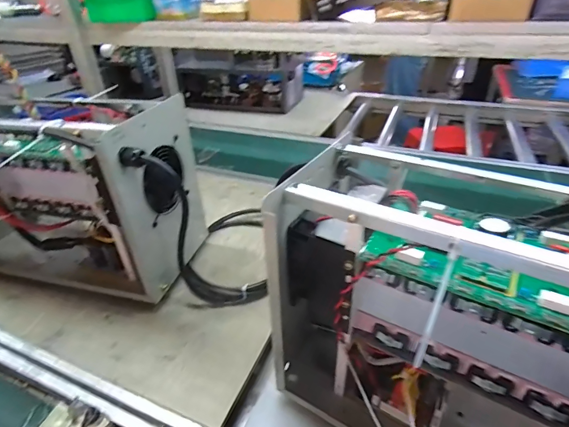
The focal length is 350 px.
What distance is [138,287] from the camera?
625 mm

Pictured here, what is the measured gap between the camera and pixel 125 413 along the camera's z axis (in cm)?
47.6

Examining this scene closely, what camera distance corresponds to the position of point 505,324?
28.8 cm

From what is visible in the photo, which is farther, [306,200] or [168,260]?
[168,260]

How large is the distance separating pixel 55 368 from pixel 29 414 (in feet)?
0.242

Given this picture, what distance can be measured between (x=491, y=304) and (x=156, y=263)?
1.589 feet

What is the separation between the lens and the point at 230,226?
0.819 metres

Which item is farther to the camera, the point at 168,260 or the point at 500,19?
the point at 500,19

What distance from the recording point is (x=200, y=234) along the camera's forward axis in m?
0.714

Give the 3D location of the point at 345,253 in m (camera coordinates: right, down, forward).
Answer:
(0.058, 0.038, 0.338)

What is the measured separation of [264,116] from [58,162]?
1106 mm

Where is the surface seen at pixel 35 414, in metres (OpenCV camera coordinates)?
(-0.324, 0.260, 0.459)

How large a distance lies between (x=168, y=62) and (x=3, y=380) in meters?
1.181

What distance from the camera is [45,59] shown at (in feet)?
7.505

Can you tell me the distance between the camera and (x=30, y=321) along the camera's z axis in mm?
609

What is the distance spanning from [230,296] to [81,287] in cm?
28.2

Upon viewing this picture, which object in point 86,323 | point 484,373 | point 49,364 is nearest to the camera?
point 484,373

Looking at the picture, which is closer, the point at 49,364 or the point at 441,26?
the point at 49,364

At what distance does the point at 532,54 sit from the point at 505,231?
0.536 metres

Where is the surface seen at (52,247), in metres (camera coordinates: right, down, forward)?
(-0.441, 0.064, 0.666)

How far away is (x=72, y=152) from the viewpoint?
0.509 metres

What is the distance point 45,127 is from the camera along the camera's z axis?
0.485 m

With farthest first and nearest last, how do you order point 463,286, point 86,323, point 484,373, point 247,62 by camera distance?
point 247,62
point 86,323
point 484,373
point 463,286
